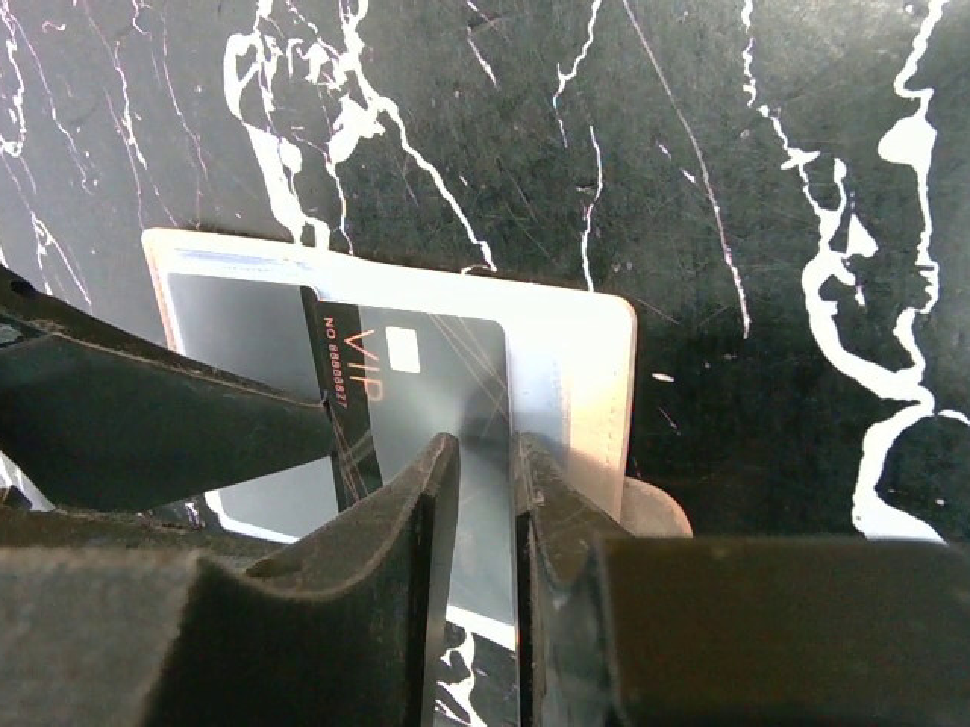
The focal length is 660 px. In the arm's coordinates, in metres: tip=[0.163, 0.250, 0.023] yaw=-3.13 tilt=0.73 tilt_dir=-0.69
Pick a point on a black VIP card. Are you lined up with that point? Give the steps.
Black VIP card: pixel (396, 386)
Spot straight below the gripper: (495, 436)
Gap right in the image ≈ -0.029 m
Gap up in the image ≈ 0.005 m
Image right, in the arm's axes = (cos(yaw), sin(yaw)) = (cos(-3.13), sin(-3.13)) = (-1.000, -0.012)
Image up, in the arm's axes = (-sin(yaw), cos(yaw)) = (0.012, -1.000)
Move = gap right · image right + gap up · image up = -0.029 · (-1.000, -0.012) + 0.005 · (0.012, -1.000) = (0.029, -0.005) m
New position = tip + move = (0.163, 0.250) + (0.029, -0.005) = (0.192, 0.245) m
Distance to move = √(0.029² + (-0.005)²) = 0.029 m
Lined up (within 0.02 m)? 0.029 ≥ 0.02, so no
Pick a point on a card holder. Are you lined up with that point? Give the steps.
Card holder: pixel (585, 380)
Spot straight below the gripper: (495, 436)
Gap right in the image ≈ 0.021 m
Gap up in the image ≈ 0.019 m
Image right, in the arm's axes = (cos(yaw), sin(yaw)) = (cos(-3.13), sin(-3.13)) = (-1.000, -0.012)
Image up, in the arm's axes = (-sin(yaw), cos(yaw)) = (0.012, -1.000)
Move = gap right · image right + gap up · image up = 0.021 · (-1.000, -0.012) + 0.019 · (0.012, -1.000) = (-0.021, -0.019) m
New position = tip + move = (0.163, 0.250) + (-0.021, -0.019) = (0.142, 0.231) m
Distance to move = √((-0.021)² + (-0.019)²) = 0.028 m
Lined up (within 0.02 m)? 0.028 ≥ 0.02, so no
